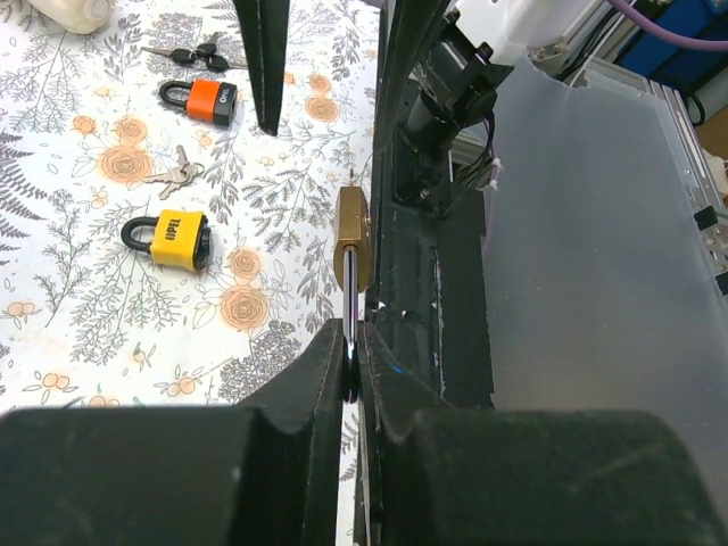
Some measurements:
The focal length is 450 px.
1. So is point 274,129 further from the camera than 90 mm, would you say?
yep
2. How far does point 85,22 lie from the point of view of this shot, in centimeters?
42.5
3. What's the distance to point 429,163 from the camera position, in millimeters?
515
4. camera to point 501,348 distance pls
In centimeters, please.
44.7
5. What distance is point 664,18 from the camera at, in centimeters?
212.5
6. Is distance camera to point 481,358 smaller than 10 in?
nope
